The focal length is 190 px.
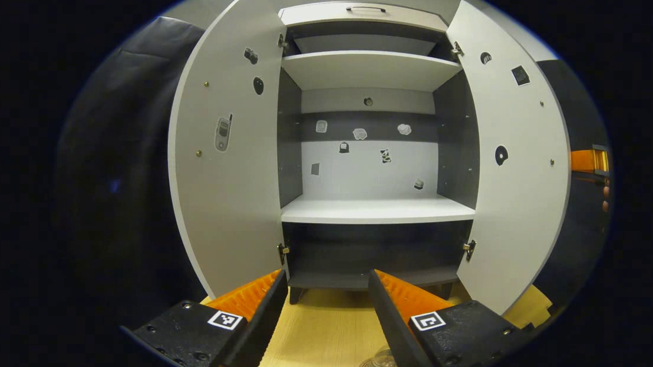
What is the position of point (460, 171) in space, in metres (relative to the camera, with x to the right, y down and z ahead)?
(0.379, -0.043, 0.436)

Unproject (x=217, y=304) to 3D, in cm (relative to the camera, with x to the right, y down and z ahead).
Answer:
(-6.5, 8.0, 7.5)

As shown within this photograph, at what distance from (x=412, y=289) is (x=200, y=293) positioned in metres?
0.951

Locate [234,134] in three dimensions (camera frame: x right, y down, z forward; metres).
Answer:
(-0.129, -0.080, 0.234)

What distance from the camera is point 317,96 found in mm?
612

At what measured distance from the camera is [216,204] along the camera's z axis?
0.199 metres

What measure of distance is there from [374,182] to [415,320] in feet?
1.936

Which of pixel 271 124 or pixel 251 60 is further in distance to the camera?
pixel 271 124

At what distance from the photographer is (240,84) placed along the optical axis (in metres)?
0.228

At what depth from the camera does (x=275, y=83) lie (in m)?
0.351

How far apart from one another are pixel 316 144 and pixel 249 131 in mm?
380

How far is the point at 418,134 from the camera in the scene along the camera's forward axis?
585mm

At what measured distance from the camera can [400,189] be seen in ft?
2.049

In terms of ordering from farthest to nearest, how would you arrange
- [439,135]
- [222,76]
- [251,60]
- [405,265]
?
[439,135], [405,265], [251,60], [222,76]

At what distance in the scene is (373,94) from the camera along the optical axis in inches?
23.05

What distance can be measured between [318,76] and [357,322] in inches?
31.96

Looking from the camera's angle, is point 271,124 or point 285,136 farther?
point 285,136

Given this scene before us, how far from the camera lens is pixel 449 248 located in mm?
440

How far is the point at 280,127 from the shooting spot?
449 millimetres

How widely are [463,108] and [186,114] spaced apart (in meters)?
0.581

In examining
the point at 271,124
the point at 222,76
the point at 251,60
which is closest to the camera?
the point at 222,76

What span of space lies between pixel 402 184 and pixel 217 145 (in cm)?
58.5

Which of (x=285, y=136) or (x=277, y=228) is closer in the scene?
(x=277, y=228)
